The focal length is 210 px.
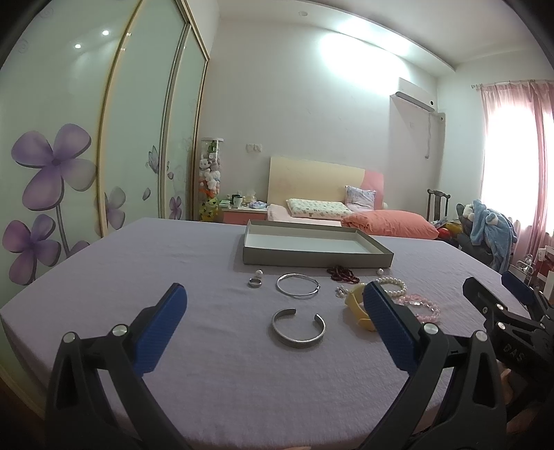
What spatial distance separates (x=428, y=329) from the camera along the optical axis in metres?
0.06

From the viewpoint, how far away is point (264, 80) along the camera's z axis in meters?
2.13

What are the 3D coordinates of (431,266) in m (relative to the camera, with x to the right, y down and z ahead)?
(0.418, 0.107, 0.454)

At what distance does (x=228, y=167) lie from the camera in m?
2.37

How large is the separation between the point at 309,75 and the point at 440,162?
2.41 meters

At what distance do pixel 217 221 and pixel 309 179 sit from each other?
115.2cm

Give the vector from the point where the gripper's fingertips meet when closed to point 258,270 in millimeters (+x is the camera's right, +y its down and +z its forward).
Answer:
(-31, 42, 230)

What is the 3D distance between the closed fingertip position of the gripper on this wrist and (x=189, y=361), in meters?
0.14

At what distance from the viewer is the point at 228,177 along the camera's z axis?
240.4 centimetres

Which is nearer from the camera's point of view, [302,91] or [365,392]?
[365,392]

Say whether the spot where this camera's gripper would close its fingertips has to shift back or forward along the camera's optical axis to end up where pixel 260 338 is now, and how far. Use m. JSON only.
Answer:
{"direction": "forward", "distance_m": 0.090}

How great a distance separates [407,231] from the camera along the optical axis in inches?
53.70

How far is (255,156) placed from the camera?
237.5 centimetres

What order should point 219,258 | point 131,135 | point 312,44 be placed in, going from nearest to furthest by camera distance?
point 219,258 → point 131,135 → point 312,44

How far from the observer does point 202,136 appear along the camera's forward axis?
223.9 centimetres

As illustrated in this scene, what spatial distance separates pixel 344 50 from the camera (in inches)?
80.91

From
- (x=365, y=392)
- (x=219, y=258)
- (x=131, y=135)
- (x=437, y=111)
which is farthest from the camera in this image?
(x=437, y=111)

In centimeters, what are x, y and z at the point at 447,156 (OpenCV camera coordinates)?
(265.3, -108.1, 237.9)

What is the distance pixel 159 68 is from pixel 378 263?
1.71m

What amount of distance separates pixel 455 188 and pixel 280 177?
2.54 m

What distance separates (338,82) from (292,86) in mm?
628

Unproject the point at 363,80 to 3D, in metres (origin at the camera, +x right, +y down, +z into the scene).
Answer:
(1.177, -1.972, 2.206)

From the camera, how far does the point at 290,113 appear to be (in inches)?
89.72

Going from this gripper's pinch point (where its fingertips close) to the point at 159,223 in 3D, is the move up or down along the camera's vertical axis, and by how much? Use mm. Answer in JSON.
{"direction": "up", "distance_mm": 42}

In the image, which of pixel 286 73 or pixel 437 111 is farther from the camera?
pixel 437 111

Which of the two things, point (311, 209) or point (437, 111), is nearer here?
point (311, 209)

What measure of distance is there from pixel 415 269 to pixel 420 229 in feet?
3.98
